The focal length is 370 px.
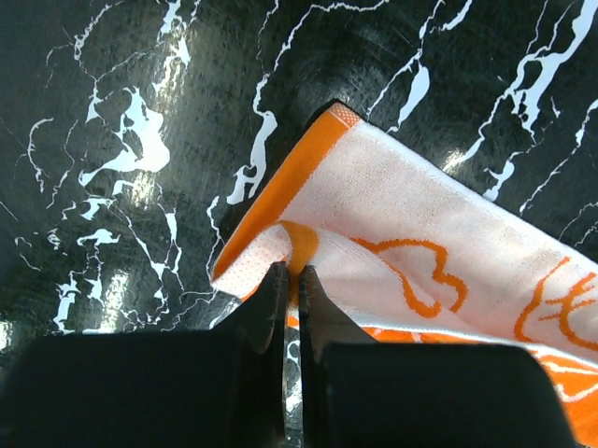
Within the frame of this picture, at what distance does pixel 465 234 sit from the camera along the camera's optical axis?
0.679 ft

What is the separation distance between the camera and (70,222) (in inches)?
7.55

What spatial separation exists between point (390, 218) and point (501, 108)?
7.6cm

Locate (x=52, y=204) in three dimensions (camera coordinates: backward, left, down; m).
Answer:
(-0.186, 0.128, -0.012)

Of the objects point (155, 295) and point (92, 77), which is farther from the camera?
point (155, 295)

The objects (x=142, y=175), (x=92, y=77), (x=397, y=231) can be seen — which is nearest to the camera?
(x=92, y=77)

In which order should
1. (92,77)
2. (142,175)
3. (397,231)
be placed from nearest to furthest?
(92,77) → (142,175) → (397,231)

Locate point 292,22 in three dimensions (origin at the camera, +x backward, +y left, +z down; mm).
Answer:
(-151, 3, -86)

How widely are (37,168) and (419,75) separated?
0.187 meters

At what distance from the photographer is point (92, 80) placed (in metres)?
0.157

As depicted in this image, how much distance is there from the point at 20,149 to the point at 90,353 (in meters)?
0.185

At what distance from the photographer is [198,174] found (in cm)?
18.2

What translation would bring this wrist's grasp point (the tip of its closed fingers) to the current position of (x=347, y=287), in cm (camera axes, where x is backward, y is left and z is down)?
(-4.6, -2.7, 1.3)

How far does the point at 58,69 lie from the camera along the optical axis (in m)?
0.154

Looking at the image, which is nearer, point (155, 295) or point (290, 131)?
point (290, 131)

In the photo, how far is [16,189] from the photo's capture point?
0.180 m

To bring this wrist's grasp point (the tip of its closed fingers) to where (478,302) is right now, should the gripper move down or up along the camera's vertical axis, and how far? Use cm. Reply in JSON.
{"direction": "down", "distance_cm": 3.0}

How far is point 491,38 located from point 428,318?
15.7 centimetres

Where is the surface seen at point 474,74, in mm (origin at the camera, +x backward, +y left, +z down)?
(-166, -80, -71)

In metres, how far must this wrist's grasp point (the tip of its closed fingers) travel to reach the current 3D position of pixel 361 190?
0.065

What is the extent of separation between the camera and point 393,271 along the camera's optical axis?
21.2 centimetres

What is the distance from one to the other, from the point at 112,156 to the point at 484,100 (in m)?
0.181

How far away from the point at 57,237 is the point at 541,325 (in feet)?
1.017

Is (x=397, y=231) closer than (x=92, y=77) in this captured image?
No

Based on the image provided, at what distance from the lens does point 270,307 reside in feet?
0.334

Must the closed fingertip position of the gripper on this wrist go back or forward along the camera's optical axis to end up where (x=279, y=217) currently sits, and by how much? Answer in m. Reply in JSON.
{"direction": "forward", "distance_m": 0.044}

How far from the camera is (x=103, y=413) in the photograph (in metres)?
0.030
